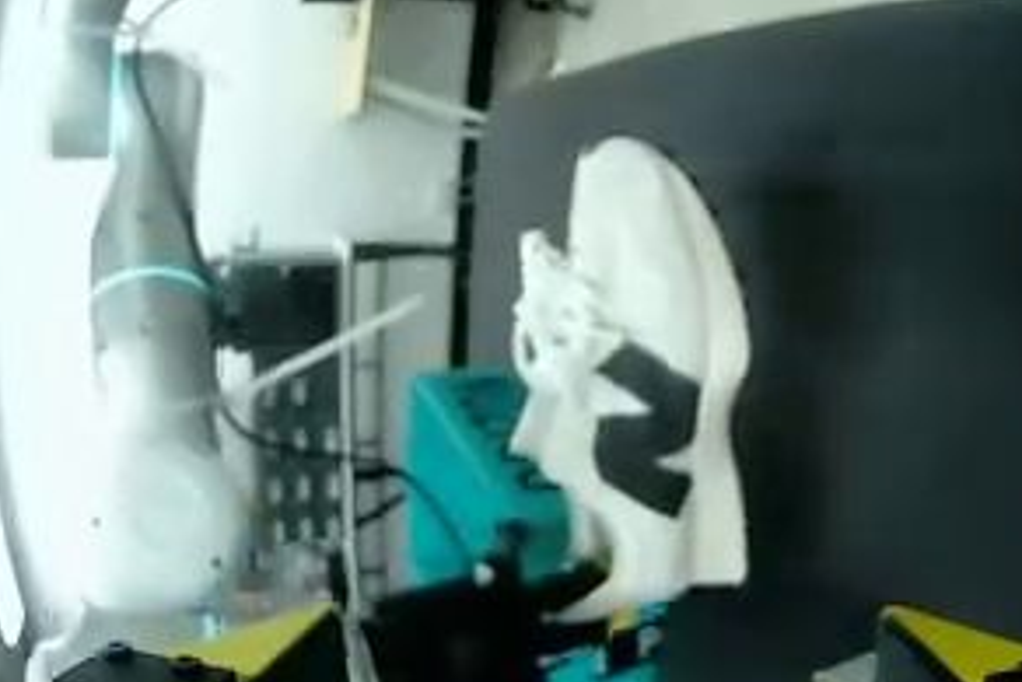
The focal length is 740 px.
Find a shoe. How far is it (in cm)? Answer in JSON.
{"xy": [631, 341], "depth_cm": 39.6}
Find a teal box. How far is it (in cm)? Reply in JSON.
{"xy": [516, 487], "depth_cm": 64.2}
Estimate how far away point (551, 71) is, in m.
2.729
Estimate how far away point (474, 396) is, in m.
0.842
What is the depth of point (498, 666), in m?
0.366
